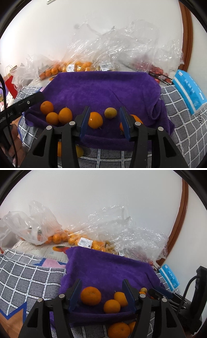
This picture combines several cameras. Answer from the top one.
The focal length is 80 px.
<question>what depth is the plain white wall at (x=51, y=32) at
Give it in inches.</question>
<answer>11.7 in.</answer>
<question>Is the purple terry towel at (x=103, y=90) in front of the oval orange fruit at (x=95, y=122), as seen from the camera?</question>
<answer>No.</answer>
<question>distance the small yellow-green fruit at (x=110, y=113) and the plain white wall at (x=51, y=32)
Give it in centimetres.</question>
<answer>50.8 cm.</answer>
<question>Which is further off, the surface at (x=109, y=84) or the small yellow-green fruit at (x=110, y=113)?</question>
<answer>The surface at (x=109, y=84).</answer>
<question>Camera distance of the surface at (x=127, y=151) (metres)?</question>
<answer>0.105 m.</answer>
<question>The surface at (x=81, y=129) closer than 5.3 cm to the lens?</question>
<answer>No.</answer>
